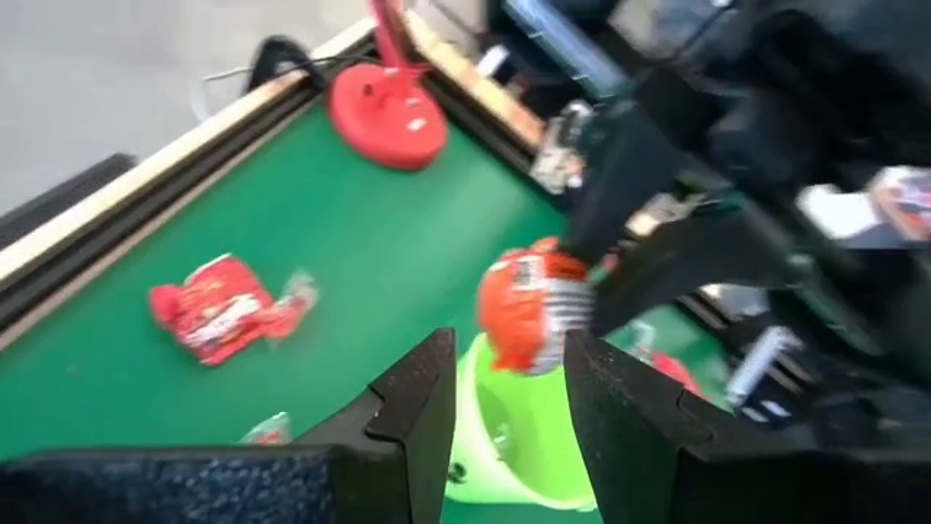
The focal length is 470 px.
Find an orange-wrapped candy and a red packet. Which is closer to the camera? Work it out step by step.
Orange-wrapped candy: pixel (534, 290), depth ~ 12.8 cm
Red packet: pixel (218, 312), depth ~ 35.3 cm
Compare the depths: 12.8 < 35.3
Answer: orange-wrapped candy
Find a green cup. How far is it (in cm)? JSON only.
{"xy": [541, 472], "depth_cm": 40.9}
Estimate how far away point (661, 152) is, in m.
0.133
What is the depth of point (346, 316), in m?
0.426
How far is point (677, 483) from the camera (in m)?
0.060
